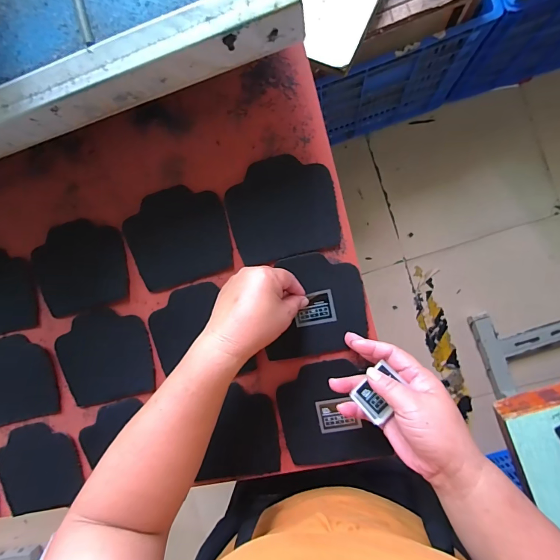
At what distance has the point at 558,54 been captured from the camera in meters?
1.070

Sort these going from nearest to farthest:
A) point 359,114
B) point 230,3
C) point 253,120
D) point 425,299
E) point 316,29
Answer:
point 230,3 → point 253,120 → point 316,29 → point 359,114 → point 425,299

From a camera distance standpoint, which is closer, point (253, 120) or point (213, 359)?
point (213, 359)

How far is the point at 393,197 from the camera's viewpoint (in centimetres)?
120.9

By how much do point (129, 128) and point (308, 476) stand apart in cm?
59.2

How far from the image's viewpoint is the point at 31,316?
0.468 meters

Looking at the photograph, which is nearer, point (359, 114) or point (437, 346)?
point (359, 114)

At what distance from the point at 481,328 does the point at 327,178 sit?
0.975 m

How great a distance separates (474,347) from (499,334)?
3.41 inches

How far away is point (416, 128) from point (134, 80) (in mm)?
1120

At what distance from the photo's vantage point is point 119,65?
30.5cm

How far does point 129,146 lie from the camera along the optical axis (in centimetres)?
44.0

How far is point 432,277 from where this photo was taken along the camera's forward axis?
3.900 ft

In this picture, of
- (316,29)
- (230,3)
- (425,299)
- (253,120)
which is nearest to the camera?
(230,3)

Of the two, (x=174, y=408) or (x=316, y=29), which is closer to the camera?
(x=174, y=408)

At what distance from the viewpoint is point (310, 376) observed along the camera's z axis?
1.347ft

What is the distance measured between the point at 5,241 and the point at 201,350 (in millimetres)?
365

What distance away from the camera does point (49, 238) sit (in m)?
0.458

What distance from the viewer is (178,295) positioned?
450 mm

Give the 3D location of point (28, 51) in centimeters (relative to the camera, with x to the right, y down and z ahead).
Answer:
(-23.7, -21.5, 32.0)

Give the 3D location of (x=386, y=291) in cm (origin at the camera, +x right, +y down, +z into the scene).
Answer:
(37.6, 4.1, 121.4)

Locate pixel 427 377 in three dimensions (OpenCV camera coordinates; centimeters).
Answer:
(13.9, 9.2, 32.4)

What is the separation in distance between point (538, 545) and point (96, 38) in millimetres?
563
